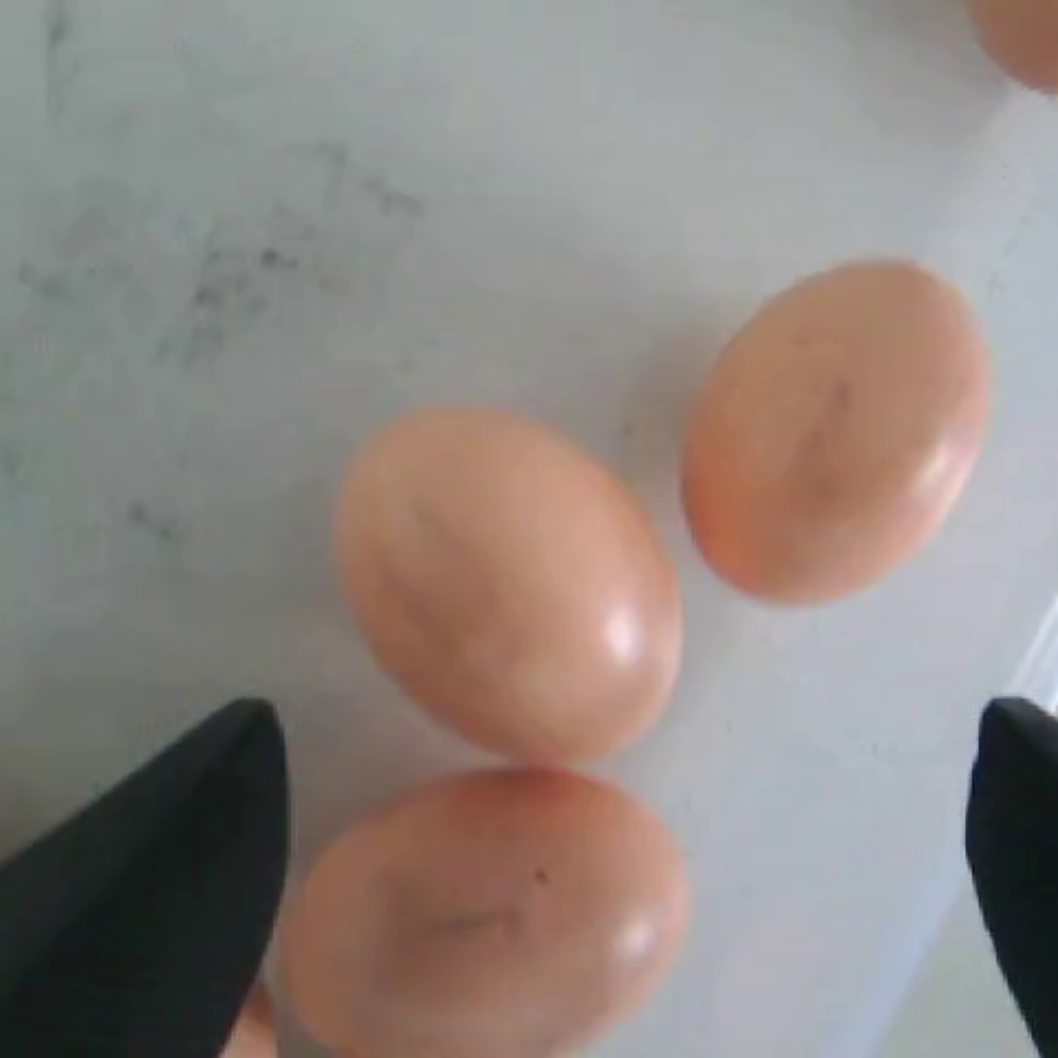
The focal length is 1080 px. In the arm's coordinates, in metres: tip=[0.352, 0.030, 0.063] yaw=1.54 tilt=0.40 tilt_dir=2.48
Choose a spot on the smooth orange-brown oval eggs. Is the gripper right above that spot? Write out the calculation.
Smooth orange-brown oval eggs: at (510, 576)
Where the gripper would land: (591, 712)
Gap right in the picture ≈ -0.012 m
Gap up in the picture ≈ 0.019 m
Picture right, in the arm's axes = (cos(yaw), sin(yaw)) = (cos(1.54), sin(1.54)) = (0.031, 1.000)
Picture up, in the arm's axes = (-sin(yaw), cos(yaw)) = (-1.000, 0.031)
Move = gap right × picture right + gap up × picture up = -0.012 × (0.031, 1.000) + 0.019 × (-1.000, 0.031) = (-0.019, -0.011) m
New position = tip + move = (0.352, 0.030) + (-0.019, -0.011) = (0.333, 0.019) m
Length of the move = √((-0.019)² + (-0.011)²) = 0.022 m
Lined up (within 0.02 m)? 0.022 ≥ 0.02, so no
